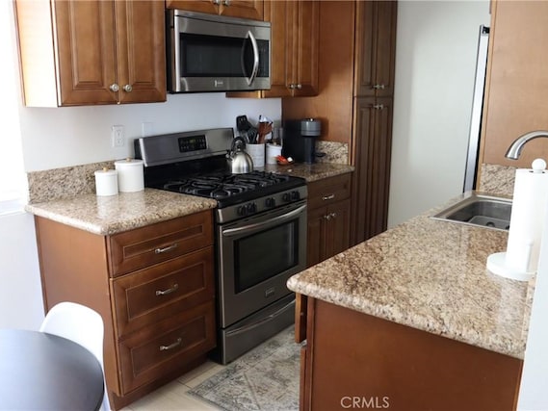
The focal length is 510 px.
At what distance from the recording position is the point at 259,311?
2.92 metres

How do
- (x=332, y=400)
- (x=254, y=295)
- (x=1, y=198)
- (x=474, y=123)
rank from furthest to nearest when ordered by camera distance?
(x=474, y=123), (x=254, y=295), (x=1, y=198), (x=332, y=400)

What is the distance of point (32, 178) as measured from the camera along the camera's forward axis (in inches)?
95.4

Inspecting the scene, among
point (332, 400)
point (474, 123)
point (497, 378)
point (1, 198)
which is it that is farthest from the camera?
point (474, 123)

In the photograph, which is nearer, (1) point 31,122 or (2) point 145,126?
(1) point 31,122

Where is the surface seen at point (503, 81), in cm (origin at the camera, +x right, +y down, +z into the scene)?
(104, -56, 234)

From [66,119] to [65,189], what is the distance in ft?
1.14

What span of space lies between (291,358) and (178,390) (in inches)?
25.3

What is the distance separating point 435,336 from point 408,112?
119 inches

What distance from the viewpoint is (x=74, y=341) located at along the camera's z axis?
1.69 metres

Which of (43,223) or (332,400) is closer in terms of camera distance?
(332,400)

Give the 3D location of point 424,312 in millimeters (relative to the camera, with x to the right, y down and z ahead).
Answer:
(373, 265, 1276)

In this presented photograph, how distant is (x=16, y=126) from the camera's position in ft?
7.73

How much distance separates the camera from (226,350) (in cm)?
274

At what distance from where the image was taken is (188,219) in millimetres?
2428

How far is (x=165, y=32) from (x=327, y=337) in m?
1.78

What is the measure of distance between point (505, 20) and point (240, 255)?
168cm

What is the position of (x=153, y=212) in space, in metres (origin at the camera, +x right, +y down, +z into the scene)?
(-0.54, 0.03, 2.29)

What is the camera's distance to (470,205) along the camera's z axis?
93.4 inches

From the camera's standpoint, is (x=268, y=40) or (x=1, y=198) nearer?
(x=1, y=198)

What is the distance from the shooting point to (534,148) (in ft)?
7.53

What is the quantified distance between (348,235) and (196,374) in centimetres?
161

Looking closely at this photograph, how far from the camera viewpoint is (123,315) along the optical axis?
222 centimetres
